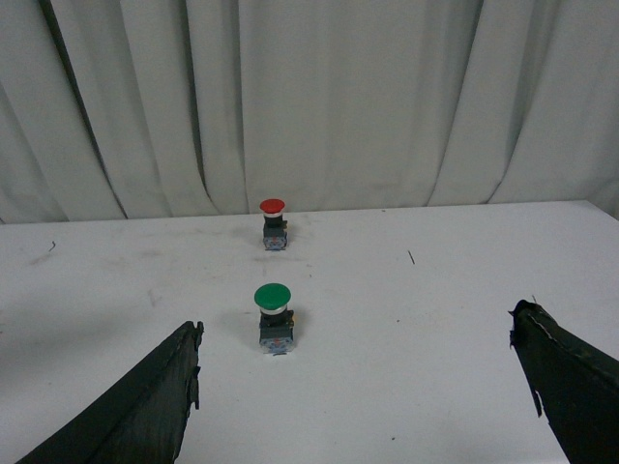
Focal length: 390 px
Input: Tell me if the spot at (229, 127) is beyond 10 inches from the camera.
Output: Yes.
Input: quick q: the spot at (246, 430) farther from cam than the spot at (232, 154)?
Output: No.
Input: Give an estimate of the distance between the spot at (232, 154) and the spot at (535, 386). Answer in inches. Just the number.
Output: 24.9
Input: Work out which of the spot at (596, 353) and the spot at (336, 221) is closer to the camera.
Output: spot at (596, 353)
